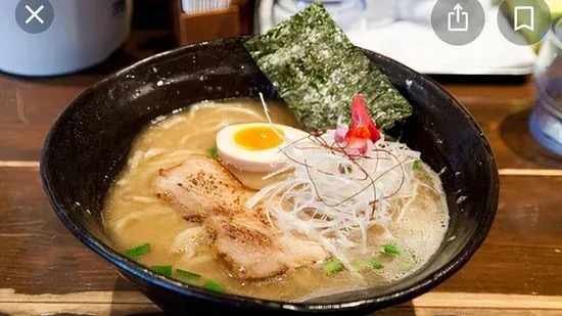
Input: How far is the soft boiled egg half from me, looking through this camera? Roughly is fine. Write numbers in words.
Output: forty-nine centimetres
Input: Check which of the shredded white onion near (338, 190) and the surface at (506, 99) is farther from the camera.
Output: the surface at (506, 99)
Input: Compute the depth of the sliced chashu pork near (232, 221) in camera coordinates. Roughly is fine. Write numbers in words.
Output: forty-four centimetres
